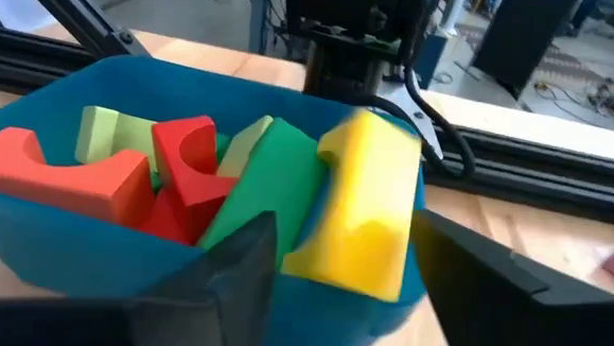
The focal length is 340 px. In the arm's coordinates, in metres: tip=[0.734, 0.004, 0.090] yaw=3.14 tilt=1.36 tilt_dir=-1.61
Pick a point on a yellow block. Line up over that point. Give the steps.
Yellow block: at (364, 203)
Going straight down, the gripper lands at: (340, 227)
Error right in the picture ≈ 0.004 m
Error up in the picture ≈ -0.003 m
Picture right, in the arm's axes = (cos(yaw), sin(yaw)) = (cos(3.14), sin(3.14)) = (-1.000, 0.002)
Picture up, in the arm's axes = (-sin(yaw), cos(yaw)) = (-0.002, -1.000)
Move = error right × picture right + error up × picture up = 0.004 × (-1.000, 0.002) + (-0.003) × (-0.002, -1.000) = (-0.004, 0.003) m
Goal = tip + move = (0.734, 0.004) + (-0.004, 0.003) = (0.730, 0.007) m
Length of the move = √((-0.004)² + 0.003²) = 0.005 m
Lined up before the move (within 0.02 m)? 0.005 < 0.02, so yes
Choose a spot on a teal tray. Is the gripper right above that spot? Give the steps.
Teal tray: at (66, 251)
Going straight down, the gripper lands at: (340, 227)
Error right in the picture ≈ -0.093 m
Error up in the picture ≈ 0.006 m (measured parallel to the ground, though from here the point appears below the landing spot)
Picture right, in the arm's axes = (cos(yaw), sin(yaw)) = (cos(3.14), sin(3.14)) = (-1.000, 0.002)
Picture up, in the arm's axes = (-sin(yaw), cos(yaw)) = (-0.002, -1.000)
Move = error right × picture right + error up × picture up = -0.093 × (-1.000, 0.002) + 0.006 × (-0.002, -1.000) = (0.093, -0.006) m
Goal = tip + move = (0.734, 0.004) + (0.093, -0.006) = (0.827, -0.002) m
Length of the move = √(0.093² + (-0.006)²) = 0.093 m
Lined up (within 0.02 m)? 0.093 ≥ 0.02, so no
